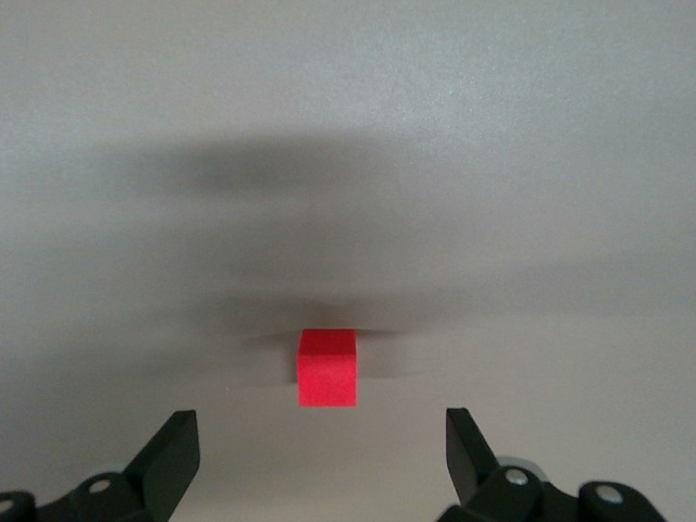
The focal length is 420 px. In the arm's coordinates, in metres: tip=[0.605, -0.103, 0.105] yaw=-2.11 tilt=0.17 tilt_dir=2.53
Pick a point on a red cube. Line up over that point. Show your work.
Red cube: at (327, 356)
Spot straight below the gripper: (333, 306)
Error right in the image ≈ -0.003 m
Error up in the image ≈ -0.018 m
Image right, in the arm's axes = (cos(yaw), sin(yaw)) = (cos(-2.11), sin(-2.11)) = (-0.513, -0.858)
Image up, in the arm's axes = (-sin(yaw), cos(yaw)) = (0.858, -0.513)
Move = error right × image right + error up × image up = -0.003 × (-0.513, -0.858) + (-0.018) × (0.858, -0.513) = (-0.014, 0.012) m
Target = tip + move = (0.605, -0.103) + (-0.014, 0.012) = (0.591, -0.091) m
Length of the move = √((-0.014)² + 0.012²) = 0.018 m
Lined up before the move (within 0.02 m)? 0.018 < 0.02, so yes
